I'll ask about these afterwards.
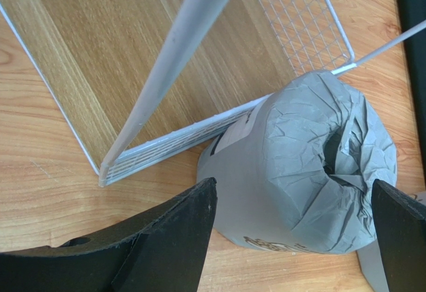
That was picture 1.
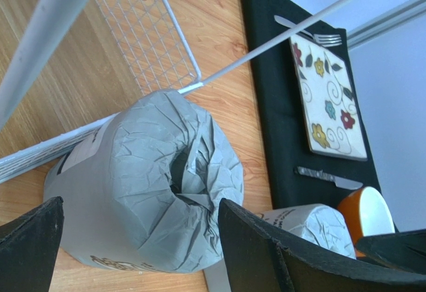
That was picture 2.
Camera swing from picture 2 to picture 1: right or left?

Left.

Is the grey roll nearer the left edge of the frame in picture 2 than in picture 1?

Yes.

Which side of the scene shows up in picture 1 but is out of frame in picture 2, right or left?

Left.

